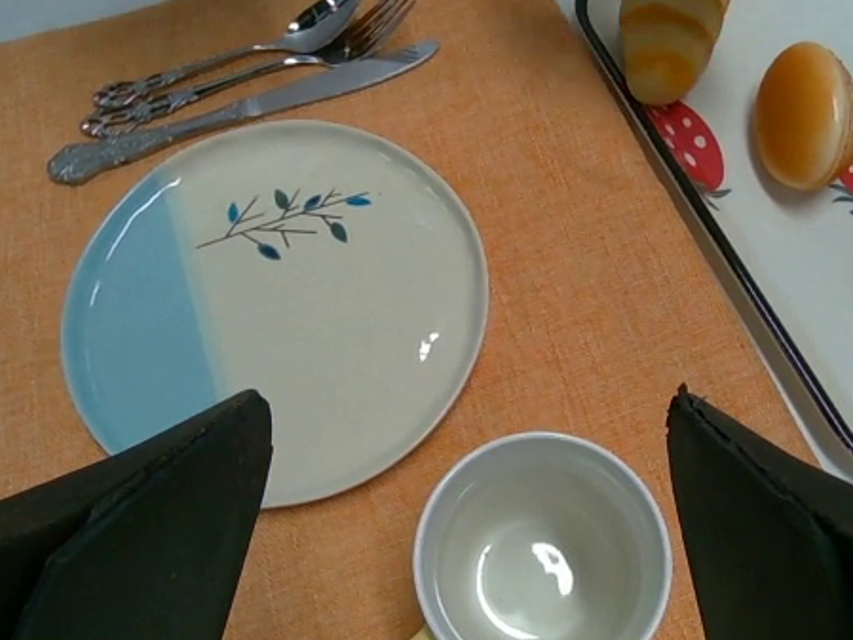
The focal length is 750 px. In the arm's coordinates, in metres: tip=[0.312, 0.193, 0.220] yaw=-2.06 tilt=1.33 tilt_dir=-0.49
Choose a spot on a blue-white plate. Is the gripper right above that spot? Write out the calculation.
Blue-white plate: pixel (295, 261)
Where the gripper would land: (475, 544)
Offset right in the image ≈ -0.096 m
Offset up in the image ≈ 0.146 m
Image right, in the arm's axes = (cos(yaw), sin(yaw)) = (cos(-2.06), sin(-2.06)) = (-0.470, -0.883)
Image up, in the arm's axes = (-sin(yaw), cos(yaw)) = (0.883, -0.470)
Move = offset right · image right + offset up · image up = -0.096 · (-0.470, -0.883) + 0.146 · (0.883, -0.470) = (0.174, 0.016) m
Target = tip + move = (0.312, 0.193) + (0.174, 0.016) = (0.486, 0.209) m
Length of the move = √(0.174² + 0.016²) = 0.175 m
Lined up (within 0.02 m)? 0.175 ≥ 0.02, so no
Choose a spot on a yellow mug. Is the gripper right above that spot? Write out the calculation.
Yellow mug: pixel (544, 555)
Where the gripper would land: (475, 544)
Offset right in the image ≈ 0.029 m
Offset up in the image ≈ 0.001 m
Image right, in the arm's axes = (cos(yaw), sin(yaw)) = (cos(-2.06), sin(-2.06)) = (-0.470, -0.883)
Image up, in the arm's axes = (-sin(yaw), cos(yaw)) = (0.883, -0.470)
Move = offset right · image right + offset up · image up = 0.029 · (-0.470, -0.883) + 0.001 · (0.883, -0.470) = (-0.013, -0.026) m
Target = tip + move = (0.312, 0.193) + (-0.013, -0.026) = (0.299, 0.167) m
Length of the move = √((-0.013)² + (-0.026)²) = 0.029 m
Lined up (within 0.02 m)? 0.029 ≥ 0.02, so no
